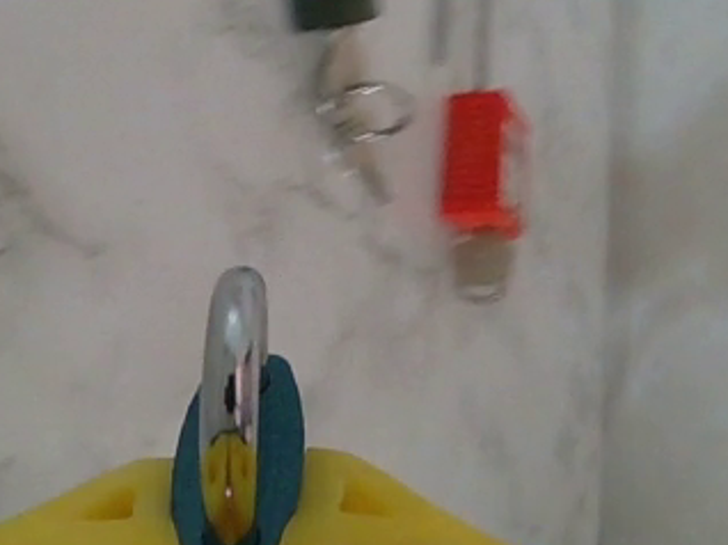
sensor-to-surface at (10, 317) distance	13 cm
further back: the surface at (67, 99) or the surface at (555, 541)	the surface at (555, 541)
the surface at (227, 445) vs the surface at (667, 291) closest	the surface at (227, 445)
